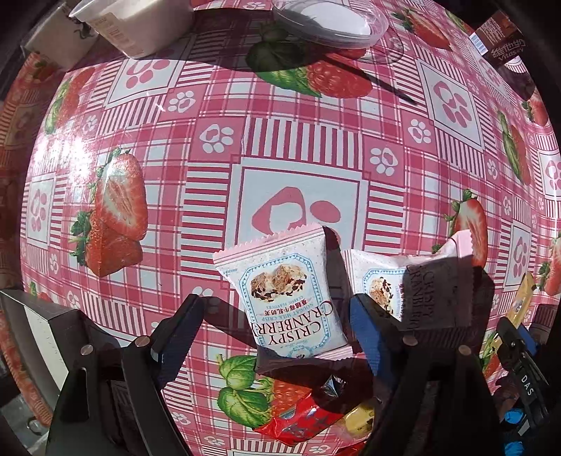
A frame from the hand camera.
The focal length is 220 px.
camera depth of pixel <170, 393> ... 4.2 inches
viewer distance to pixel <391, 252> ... 3.8 inches
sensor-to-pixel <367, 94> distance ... 3.6 inches
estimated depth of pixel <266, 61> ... 3.6 inches
